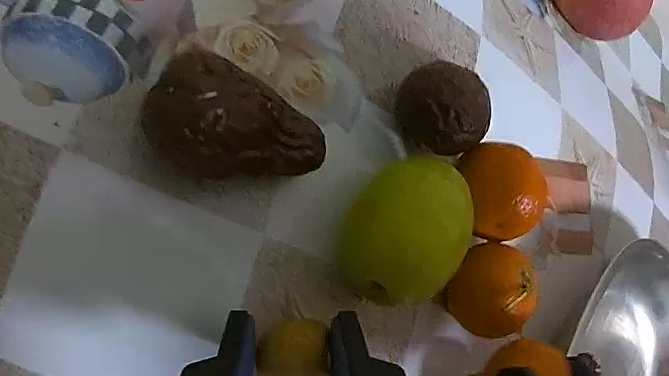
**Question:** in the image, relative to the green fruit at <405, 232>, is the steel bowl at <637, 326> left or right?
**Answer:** Right

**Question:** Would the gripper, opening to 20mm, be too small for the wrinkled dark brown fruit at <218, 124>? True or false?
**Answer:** True

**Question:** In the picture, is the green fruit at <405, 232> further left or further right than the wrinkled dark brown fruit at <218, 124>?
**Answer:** Right

